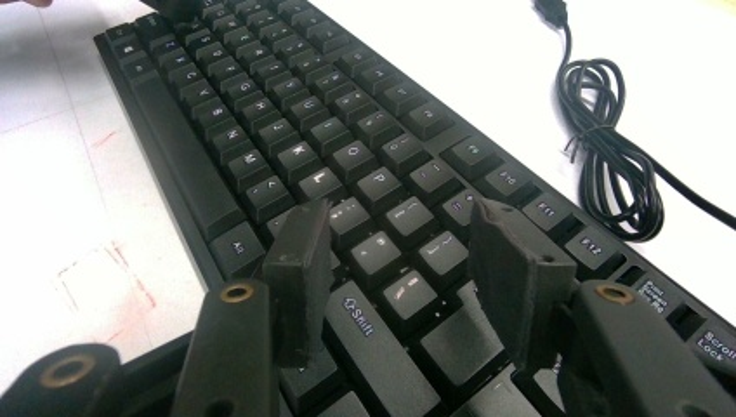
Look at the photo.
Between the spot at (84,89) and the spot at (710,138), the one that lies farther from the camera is the spot at (84,89).
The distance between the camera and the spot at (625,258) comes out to 126 millimetres.
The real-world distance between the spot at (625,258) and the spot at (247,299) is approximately 124 millimetres.
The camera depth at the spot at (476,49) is 239 millimetres.
